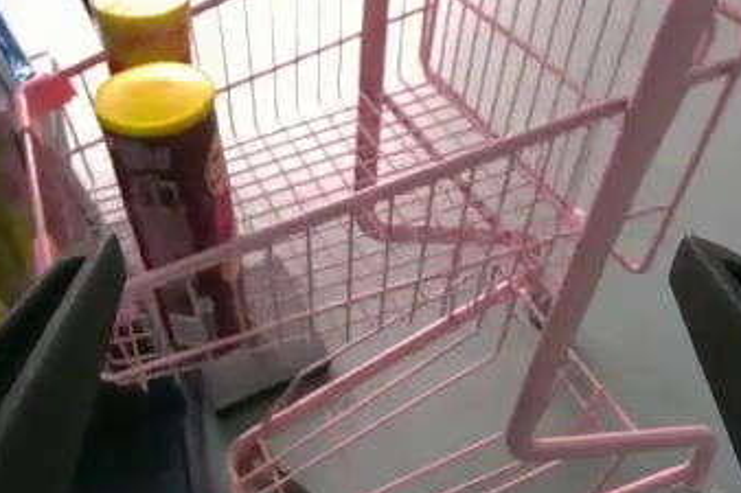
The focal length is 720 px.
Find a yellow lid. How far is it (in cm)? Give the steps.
Position in the image: (154, 99)
Edges: (95, 99), (213, 99)
Size in the image = 213 - 95 = 118 px
Actual size ≈ 6.7 cm
Distance from the camera = focal length × actual size / size in the image = 720 × 6.7 / 118 = 40.9 cm
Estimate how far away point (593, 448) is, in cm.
75.3
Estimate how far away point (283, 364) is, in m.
1.26
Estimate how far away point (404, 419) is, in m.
1.16
